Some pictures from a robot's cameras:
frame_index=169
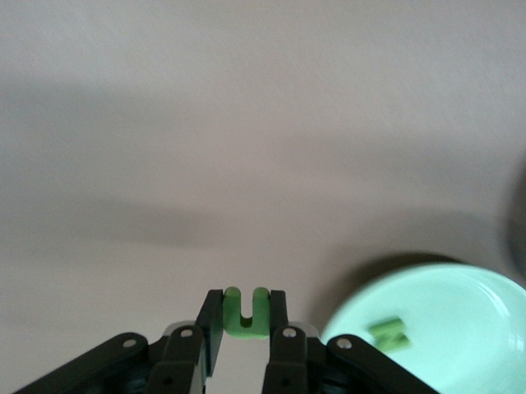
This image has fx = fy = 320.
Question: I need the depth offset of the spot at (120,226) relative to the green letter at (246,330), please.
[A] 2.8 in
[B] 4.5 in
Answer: B

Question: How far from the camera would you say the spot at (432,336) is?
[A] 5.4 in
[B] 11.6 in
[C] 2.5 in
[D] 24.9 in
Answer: B

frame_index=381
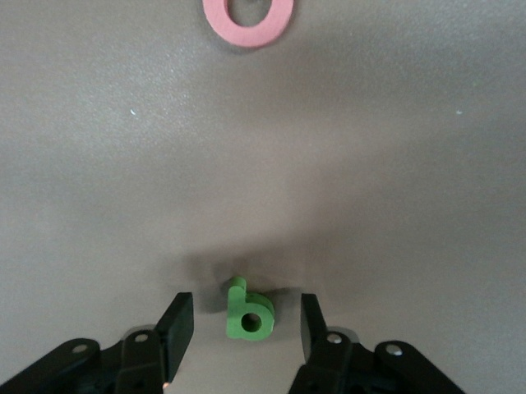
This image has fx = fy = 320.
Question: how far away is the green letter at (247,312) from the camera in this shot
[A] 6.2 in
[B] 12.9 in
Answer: A

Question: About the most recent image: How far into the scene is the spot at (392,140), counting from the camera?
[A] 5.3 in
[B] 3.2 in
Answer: A

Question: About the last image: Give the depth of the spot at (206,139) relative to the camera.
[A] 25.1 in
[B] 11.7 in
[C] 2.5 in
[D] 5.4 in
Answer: D

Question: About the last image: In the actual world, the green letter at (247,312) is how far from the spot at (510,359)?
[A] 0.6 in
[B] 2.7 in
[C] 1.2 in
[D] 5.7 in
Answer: D

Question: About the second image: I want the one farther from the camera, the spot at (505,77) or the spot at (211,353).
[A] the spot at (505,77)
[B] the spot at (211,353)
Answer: B

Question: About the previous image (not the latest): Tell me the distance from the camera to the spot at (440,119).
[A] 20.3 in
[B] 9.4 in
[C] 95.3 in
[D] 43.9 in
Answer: B

